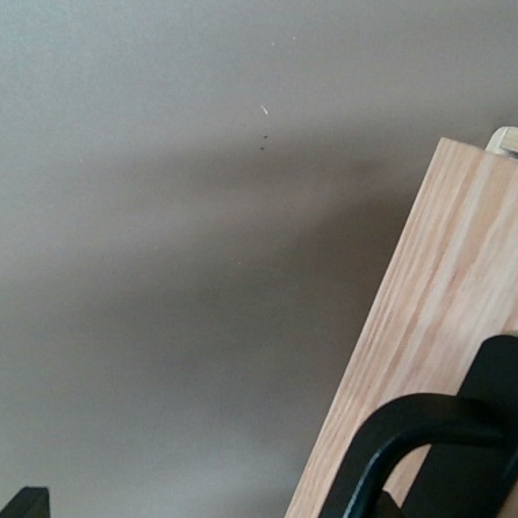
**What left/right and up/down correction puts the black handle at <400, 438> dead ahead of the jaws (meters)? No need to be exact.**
0.05 m right; 0.02 m up

